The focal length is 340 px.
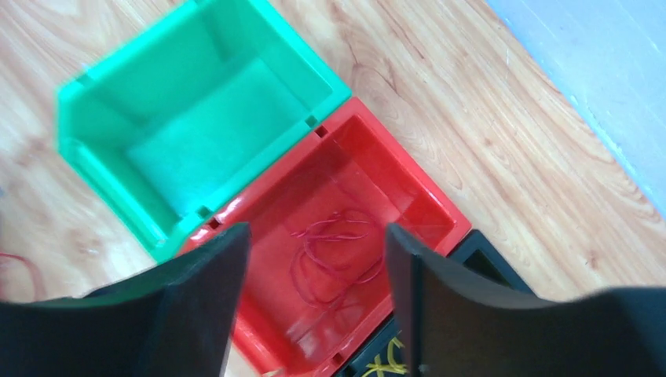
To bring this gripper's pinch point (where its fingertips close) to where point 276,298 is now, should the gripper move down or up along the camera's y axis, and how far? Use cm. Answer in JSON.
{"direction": "down", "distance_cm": 7.3}

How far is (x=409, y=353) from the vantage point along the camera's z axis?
104mm

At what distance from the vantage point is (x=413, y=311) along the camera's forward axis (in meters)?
0.10

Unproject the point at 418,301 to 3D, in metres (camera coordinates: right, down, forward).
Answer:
(0.025, 0.032, 0.094)

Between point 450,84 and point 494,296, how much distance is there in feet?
0.96

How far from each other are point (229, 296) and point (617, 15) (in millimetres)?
341

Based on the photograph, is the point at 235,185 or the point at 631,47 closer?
the point at 235,185

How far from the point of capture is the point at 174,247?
0.715 feet

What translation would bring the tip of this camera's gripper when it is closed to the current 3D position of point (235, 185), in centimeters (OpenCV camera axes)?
(-5.3, -2.0, 6.1)

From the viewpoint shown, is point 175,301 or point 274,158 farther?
point 274,158

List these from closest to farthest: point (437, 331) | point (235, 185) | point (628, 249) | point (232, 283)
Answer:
point (437, 331), point (232, 283), point (235, 185), point (628, 249)

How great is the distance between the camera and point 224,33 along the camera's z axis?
257 millimetres

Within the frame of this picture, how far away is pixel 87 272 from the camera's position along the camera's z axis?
26.7 cm

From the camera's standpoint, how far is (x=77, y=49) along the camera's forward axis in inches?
11.34

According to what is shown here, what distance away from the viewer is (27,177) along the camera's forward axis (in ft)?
0.89

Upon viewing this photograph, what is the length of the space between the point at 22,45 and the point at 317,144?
0.28m

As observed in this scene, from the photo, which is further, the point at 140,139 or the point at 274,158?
the point at 140,139

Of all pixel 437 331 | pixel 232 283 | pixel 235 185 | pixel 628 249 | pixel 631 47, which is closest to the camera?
pixel 437 331

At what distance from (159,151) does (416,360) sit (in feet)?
0.86

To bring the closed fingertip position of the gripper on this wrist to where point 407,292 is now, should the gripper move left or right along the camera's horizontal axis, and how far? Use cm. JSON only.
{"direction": "right", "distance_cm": 3.0}

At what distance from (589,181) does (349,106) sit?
26.6 cm

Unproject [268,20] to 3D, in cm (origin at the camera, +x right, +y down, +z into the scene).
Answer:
(-4.1, -11.2, 22.5)

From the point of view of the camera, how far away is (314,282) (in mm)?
282

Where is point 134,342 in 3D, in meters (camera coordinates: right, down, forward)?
(-0.036, 0.029, 0.062)

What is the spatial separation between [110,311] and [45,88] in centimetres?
32.1

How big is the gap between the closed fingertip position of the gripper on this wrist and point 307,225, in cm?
14.0

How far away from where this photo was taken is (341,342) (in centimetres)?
20.8
